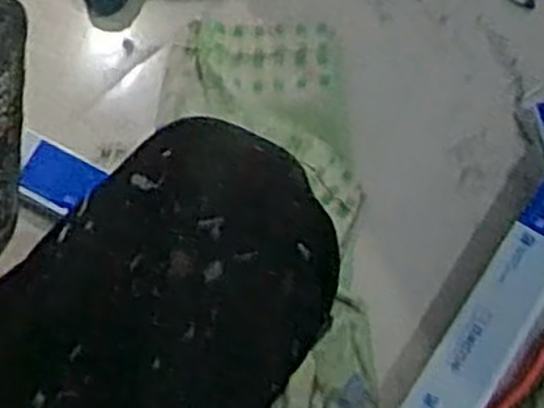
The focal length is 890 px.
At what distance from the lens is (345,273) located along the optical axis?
2.881 ft

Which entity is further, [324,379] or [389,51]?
[389,51]

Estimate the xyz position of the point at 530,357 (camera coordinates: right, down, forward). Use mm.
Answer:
(234, 139, 816)

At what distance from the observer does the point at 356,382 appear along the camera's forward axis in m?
0.82

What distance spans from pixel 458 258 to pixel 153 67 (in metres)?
0.38

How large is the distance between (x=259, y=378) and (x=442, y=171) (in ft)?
1.63

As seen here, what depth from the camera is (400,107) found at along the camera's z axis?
0.99 metres

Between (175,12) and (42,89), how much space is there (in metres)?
0.18

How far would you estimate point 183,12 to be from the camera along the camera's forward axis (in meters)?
0.98

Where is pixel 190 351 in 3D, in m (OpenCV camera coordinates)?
(-0.042, 0.076, 0.465)

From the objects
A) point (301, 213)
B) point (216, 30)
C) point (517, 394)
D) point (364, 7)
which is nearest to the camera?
point (301, 213)

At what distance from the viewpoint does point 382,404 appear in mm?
806

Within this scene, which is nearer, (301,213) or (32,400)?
(32,400)

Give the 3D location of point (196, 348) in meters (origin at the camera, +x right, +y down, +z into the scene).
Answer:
(-0.039, 0.075, 0.467)

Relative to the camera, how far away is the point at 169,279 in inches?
18.05

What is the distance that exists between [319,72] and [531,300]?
0.32 metres

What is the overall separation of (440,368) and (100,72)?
1.607ft

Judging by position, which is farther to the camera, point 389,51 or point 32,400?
point 389,51

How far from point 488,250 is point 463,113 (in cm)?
18.0

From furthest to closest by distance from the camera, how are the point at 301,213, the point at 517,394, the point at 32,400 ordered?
1. the point at 517,394
2. the point at 301,213
3. the point at 32,400

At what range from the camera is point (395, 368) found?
2.707ft

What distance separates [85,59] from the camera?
0.99 meters

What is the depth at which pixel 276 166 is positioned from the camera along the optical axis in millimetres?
504
